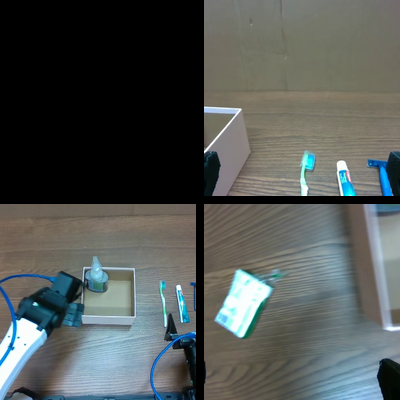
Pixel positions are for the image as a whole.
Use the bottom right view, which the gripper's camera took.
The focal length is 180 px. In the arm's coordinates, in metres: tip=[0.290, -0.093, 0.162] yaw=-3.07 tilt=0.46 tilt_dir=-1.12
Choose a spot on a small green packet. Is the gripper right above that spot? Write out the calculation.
Small green packet: pixel (244, 303)
Spot straight below the gripper: (313, 321)
Error right in the picture ≈ -0.096 m
Error up in the picture ≈ 0.027 m
Picture right, in the arm's axes = (cos(yaw), sin(yaw)) = (cos(-3.07), sin(-3.07)) = (-0.997, -0.072)
Picture up, in the arm's axes = (-sin(yaw), cos(yaw)) = (0.072, -0.997)
Move = error right · picture right + error up · picture up = -0.096 · (-0.997, -0.072) + 0.027 · (0.072, -0.997) = (0.098, -0.020) m
Target = tip + move = (0.290, -0.093) + (0.098, -0.020) = (0.388, -0.113) m
Distance to move = √(0.098² + (-0.020)²) = 0.100 m
Lined up (within 0.02 m)? 0.100 ≥ 0.02, so no
